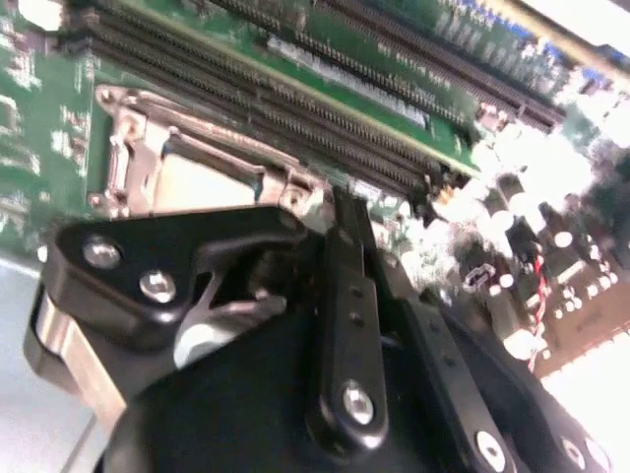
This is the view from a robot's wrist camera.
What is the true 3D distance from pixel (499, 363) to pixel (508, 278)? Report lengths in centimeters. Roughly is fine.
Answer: 8 cm
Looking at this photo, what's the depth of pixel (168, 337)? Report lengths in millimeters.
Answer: 71 mm
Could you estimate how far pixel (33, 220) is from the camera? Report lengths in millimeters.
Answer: 197 mm
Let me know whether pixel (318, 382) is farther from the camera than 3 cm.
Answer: yes
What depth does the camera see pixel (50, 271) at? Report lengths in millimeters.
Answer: 69 mm
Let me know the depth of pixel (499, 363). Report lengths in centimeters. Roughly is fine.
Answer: 10 cm
